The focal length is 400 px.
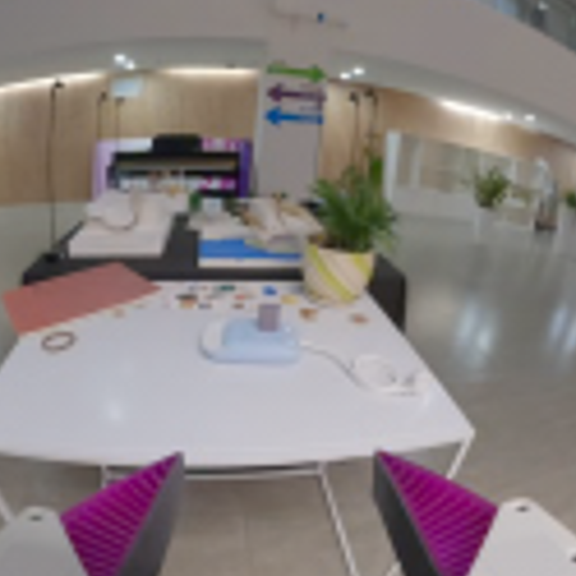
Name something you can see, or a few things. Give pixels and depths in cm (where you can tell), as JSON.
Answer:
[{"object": "cable", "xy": [375, 375]}, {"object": "white table", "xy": [112, 393], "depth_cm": 58.7}, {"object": "potted green plant", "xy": [352, 223], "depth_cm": 89.1}]

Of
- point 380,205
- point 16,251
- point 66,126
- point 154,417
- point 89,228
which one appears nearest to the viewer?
point 154,417

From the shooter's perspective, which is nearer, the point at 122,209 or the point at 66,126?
the point at 122,209

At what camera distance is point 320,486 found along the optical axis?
1387 millimetres

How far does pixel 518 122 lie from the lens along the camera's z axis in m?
5.623

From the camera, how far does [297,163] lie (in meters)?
3.961

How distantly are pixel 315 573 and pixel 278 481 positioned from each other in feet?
1.382

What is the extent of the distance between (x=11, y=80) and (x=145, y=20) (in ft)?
8.430

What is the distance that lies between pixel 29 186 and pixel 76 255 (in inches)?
213.79

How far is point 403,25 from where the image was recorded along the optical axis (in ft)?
11.504

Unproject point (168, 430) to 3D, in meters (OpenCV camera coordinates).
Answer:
(-0.170, 0.201, 0.529)

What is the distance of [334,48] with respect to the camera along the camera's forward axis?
3527mm

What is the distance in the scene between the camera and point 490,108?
5179mm

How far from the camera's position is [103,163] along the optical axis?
5.111 m

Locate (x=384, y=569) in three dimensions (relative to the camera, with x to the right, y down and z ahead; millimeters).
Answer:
(319, 901, 1040)

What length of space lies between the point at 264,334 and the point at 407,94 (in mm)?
6068

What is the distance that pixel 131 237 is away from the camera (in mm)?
1300

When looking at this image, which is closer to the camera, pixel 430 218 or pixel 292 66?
pixel 292 66
